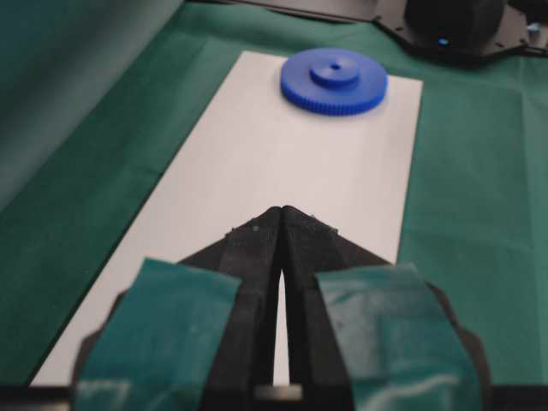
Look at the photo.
I want to know how far the small gear at (333, 81) is from the camera. If it isn't there, say "None".
Answer:
56.2 cm.
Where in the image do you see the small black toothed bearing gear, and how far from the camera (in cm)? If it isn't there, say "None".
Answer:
None
From where this photo was taken, how far away is the surface at (36, 325)?
Answer:
37.1 cm.
